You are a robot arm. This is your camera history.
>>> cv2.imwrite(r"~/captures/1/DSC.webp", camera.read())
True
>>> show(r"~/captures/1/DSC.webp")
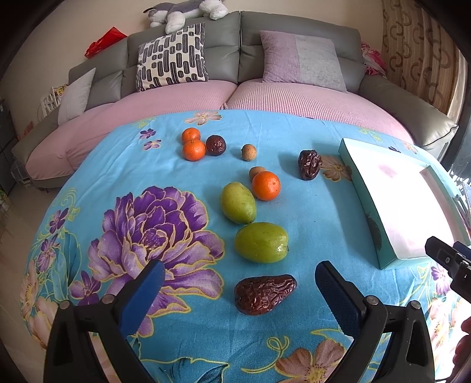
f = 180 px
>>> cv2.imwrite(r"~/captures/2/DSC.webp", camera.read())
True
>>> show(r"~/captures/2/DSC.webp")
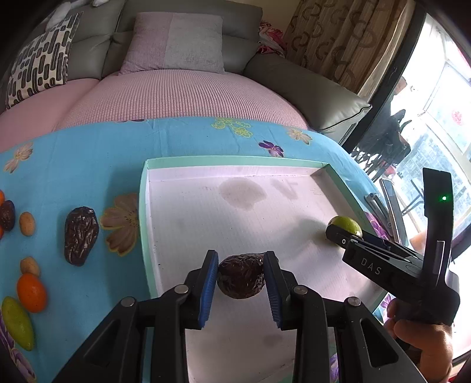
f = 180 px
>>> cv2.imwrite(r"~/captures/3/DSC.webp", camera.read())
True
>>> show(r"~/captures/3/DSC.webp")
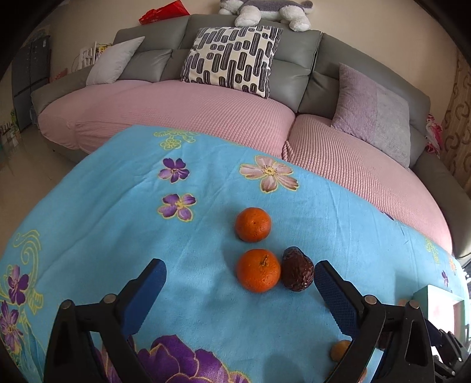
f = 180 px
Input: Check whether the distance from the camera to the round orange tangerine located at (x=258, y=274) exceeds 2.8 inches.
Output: Yes
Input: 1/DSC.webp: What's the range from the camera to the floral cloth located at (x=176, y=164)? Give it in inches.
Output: 11
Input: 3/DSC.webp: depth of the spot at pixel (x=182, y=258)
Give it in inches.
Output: 6
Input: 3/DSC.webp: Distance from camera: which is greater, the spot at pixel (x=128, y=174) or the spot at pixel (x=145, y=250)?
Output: spot at pixel (x=128, y=174)
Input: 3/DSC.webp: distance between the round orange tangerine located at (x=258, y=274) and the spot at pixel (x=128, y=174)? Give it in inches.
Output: 8
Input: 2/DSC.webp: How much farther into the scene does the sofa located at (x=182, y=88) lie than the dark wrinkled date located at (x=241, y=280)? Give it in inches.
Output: 10
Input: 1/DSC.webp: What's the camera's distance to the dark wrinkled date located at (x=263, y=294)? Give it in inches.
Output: 5
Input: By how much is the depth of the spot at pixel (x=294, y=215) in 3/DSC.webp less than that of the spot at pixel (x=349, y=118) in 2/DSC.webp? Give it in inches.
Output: 11
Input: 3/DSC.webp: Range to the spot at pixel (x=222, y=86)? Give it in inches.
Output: 23
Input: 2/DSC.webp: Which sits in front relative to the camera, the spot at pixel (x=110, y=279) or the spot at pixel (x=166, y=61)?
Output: spot at pixel (x=110, y=279)
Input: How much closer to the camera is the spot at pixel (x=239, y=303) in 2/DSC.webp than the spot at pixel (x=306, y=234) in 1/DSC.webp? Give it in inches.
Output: 2
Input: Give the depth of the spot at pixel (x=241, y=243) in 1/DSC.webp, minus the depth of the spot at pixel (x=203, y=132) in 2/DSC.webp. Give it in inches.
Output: -5
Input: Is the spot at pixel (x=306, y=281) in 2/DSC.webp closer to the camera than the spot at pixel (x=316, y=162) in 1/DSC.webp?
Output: Yes
